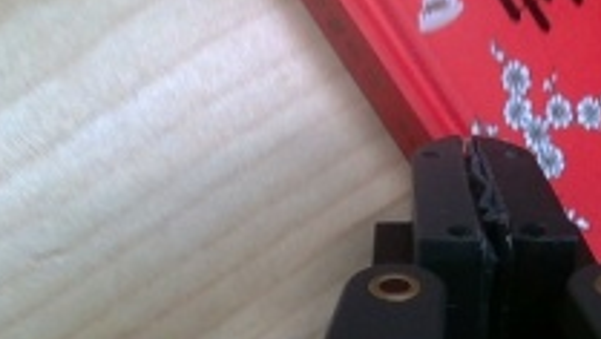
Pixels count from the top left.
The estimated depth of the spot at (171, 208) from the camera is 0.105 m.
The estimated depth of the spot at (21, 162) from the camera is 0.100 m.
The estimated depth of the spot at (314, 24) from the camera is 0.122 m.
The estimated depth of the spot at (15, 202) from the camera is 0.098 m.
